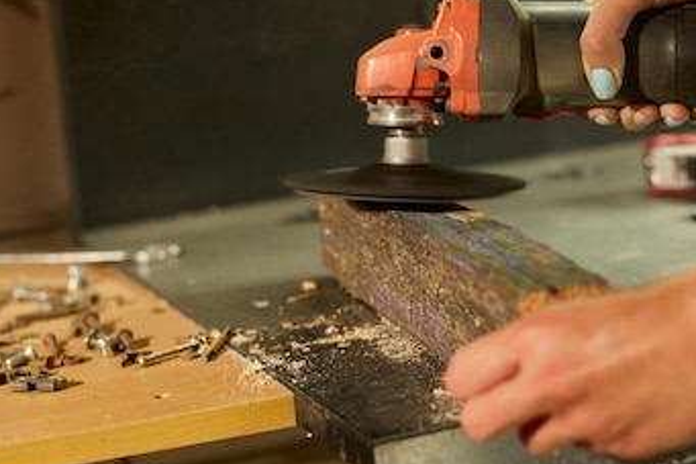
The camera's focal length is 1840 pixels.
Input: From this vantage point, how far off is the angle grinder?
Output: 96.7 cm
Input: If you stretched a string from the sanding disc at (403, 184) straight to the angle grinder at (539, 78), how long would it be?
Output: 9.3 cm
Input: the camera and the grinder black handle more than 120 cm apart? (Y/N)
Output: N
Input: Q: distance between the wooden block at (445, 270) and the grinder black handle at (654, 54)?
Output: 17.1 cm
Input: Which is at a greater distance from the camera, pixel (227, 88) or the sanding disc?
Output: pixel (227, 88)
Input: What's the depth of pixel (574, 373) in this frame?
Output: 72.0 cm
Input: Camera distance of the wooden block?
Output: 89.8 cm
